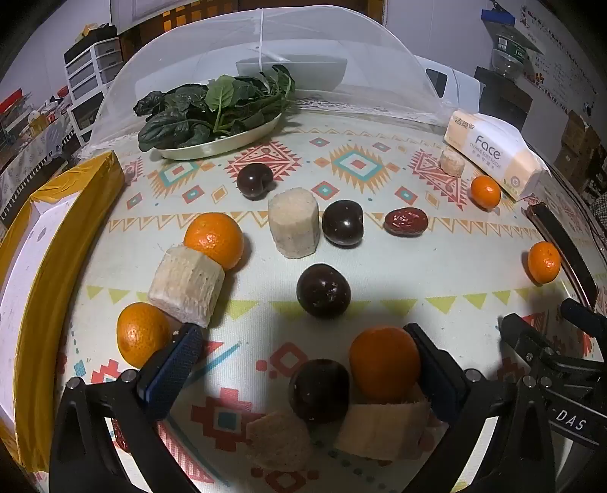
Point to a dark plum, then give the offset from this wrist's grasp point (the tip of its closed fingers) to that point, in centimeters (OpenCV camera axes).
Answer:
(320, 391), offset (0.7, 1.7, -5.2)

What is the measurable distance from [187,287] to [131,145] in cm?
34.9

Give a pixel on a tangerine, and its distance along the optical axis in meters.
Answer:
(385, 362), 0.078 meters

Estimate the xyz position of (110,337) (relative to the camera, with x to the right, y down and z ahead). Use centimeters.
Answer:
(-12.3, 5.2, 10.6)

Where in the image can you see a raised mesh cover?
(266, 53)

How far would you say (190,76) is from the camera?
360 millimetres

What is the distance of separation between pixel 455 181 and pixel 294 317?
0.723ft

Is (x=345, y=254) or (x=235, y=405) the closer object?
(x=235, y=405)

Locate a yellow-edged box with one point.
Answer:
(49, 228)

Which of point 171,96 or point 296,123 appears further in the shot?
point 296,123

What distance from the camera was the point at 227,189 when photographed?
18.5 cm

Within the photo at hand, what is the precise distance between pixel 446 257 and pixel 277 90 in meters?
0.257

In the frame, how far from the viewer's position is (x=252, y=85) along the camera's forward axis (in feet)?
0.651

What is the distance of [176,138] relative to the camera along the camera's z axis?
0.195 metres

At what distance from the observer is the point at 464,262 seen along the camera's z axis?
14.1 centimetres

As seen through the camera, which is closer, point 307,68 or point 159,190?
point 159,190

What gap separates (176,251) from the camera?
10.3 centimetres

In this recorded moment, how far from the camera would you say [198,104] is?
0.631 ft

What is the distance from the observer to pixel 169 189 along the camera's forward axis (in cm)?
19.0

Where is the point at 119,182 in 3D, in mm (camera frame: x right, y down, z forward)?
(-199, -82, 189)

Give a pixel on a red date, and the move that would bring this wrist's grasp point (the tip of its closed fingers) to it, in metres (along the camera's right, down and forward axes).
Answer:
(406, 221), offset (0.070, -0.059, 0.013)

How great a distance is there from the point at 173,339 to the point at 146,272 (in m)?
0.076
